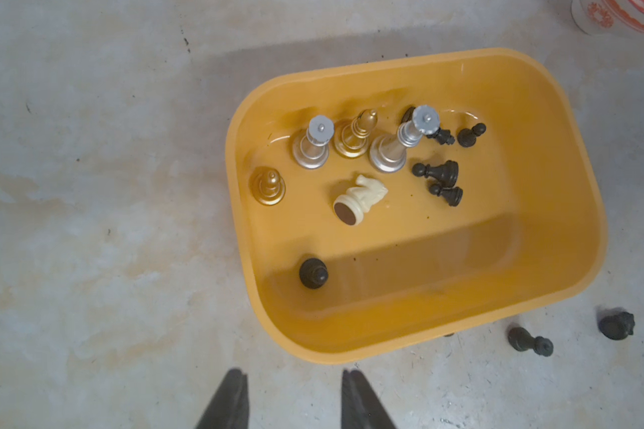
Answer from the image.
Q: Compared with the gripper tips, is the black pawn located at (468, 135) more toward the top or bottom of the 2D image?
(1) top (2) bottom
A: (1)
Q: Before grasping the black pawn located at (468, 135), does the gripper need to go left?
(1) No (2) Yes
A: (1)
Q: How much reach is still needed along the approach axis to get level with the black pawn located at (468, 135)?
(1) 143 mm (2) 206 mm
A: (2)
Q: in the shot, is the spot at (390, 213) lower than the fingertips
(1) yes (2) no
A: (2)
